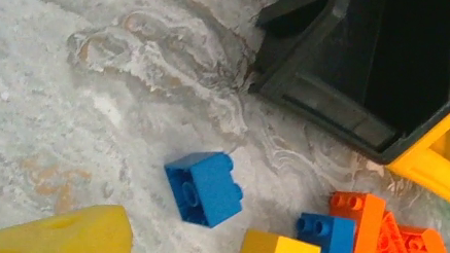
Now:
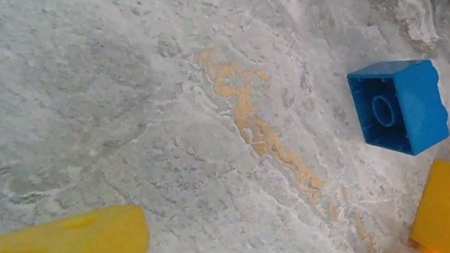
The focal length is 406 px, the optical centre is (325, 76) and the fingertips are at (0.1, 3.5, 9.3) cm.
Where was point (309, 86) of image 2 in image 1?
[128, 179]
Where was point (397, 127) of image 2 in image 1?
[199, 206]
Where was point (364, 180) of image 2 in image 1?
out of view
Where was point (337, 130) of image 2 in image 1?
[154, 212]
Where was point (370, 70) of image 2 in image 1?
[180, 161]
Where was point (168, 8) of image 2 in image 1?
out of view
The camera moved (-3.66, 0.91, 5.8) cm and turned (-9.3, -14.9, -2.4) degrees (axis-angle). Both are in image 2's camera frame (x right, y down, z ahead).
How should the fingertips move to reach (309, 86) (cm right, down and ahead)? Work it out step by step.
Match in image 1: (128, 179)
Lens distortion: small
With the camera's turn undone = (128, 179) rotated by (9.3, 14.9, 2.4) degrees = (247, 100)
Disparity in x = 247 − 309 = -62 px
Pixels from centre = 247 − 325 = -78 px
Depth = (focal length × move right − pixels from centre × move ahead) ÷ disparity = (406 × (-3.66) − (-78) × 5.8) ÷ (-62) = (-1485.96 − (-452.4)) ÷ (-62) = -1033.56 ÷ (-62) = 16.7 cm
Right of the camera = (x − centre x) × depth ÷ focal length = (309 − 325) × 16.7 ÷ 406 = -0.7 cm
Down from the camera = (y − centre y) × depth ÷ focal length = (86 − 76) × 16.7 ÷ 406 = 0.4 cm
From the fingertips = (right, down, depth) − fingertips = (-0.7, 0.4, 16.7) − (0.1, 3.5, 9.3) = (-0.8, -3.1, 7.4) cm
Between the fingers? no
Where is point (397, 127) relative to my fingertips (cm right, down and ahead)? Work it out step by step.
Match in image 1: (199, 206)
Lens distortion: small
With the camera's turn undone = (199, 206) rotated by (9.3, 14.9, 2.4) degrees = (307, 129)
Disparity in x = 307 − 397 = -90 px
Pixels from centre = 307 − 325 = -18 px
Depth = (focal length × move right − pixels from centre × move ahead) ÷ disparity = (406 × (-3.66) − (-18) × 5.8) ÷ (-90) = (-1485.96 − (-104.4)) ÷ (-90) = -1381.56 ÷ (-90) = 15.4 cm
Right of the camera = (x − centre x) × depth ÷ focal length = (397 − 325) × 15.4 ÷ 406 = 2.7 cm
Down from the camera = (y − centre y) × depth ÷ focal length = (127 − 76) × 15.4 ÷ 406 = 1.9 cm
From the fingertips = (right, down, depth) − fingertips = (2.7, 1.9, 15.4) − (0.1, 3.5, 9.3) = (2.6, -1.6, 6.1) cm
Between the fingers? no
